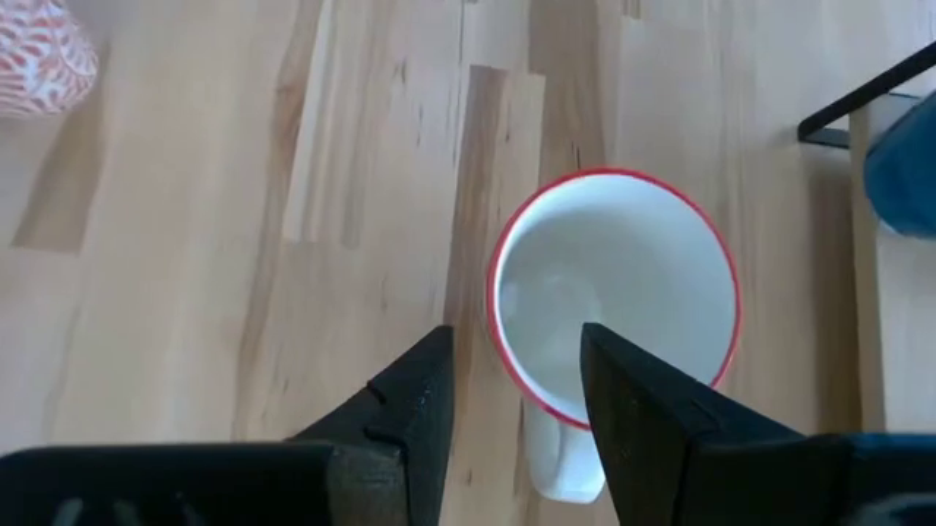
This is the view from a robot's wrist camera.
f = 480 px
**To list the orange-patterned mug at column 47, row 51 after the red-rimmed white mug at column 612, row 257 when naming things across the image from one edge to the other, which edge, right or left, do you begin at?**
right

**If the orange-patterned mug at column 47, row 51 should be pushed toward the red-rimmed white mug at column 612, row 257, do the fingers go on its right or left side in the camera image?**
left

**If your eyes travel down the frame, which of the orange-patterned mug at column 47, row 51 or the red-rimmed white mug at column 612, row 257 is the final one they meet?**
the red-rimmed white mug

